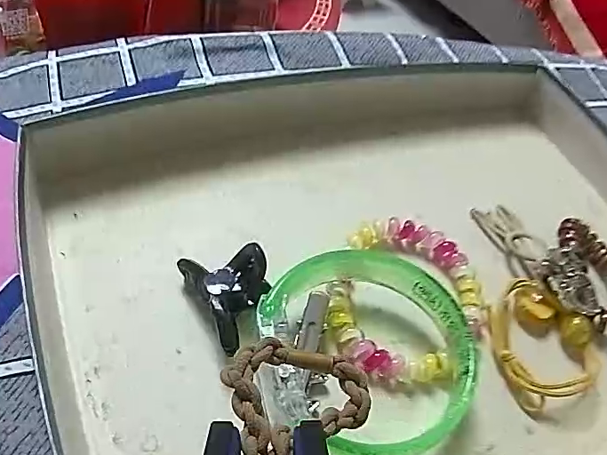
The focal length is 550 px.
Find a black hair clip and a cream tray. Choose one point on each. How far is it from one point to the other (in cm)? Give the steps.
Black hair clip: at (229, 288), depth ~ 18.7 cm
Cream tray: at (284, 163), depth ~ 24.8 cm
Gap in the image plane ~ 6.2 cm
Depth gap = 24.8 - 18.7 = 6.1 cm
Total distance = sqrt(gap in the image plane**2 + depth gap**2) = sqrt(6.2**2 + 6.1**2) = 8.7 cm
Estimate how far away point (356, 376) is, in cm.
14.1
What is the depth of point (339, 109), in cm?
25.3
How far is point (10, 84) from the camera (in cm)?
27.3
